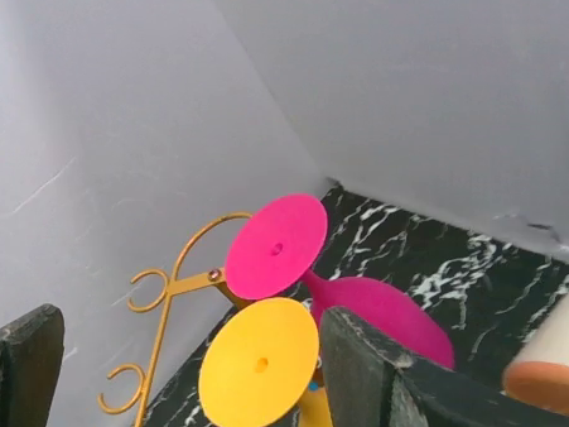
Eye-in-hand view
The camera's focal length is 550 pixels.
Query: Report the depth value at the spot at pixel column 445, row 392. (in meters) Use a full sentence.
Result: Relative to the camera, the spot at pixel column 445, row 392 sits at a depth of 0.086 meters.
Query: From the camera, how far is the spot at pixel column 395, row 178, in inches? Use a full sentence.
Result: The distance from the camera to the spot at pixel column 395, row 178 is 30.1 inches.
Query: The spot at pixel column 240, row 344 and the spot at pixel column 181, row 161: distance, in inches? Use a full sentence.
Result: The Euclidean distance from the spot at pixel column 240, row 344 to the spot at pixel column 181, row 161 measures 18.7 inches.
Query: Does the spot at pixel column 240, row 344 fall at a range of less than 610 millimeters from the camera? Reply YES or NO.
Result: YES.
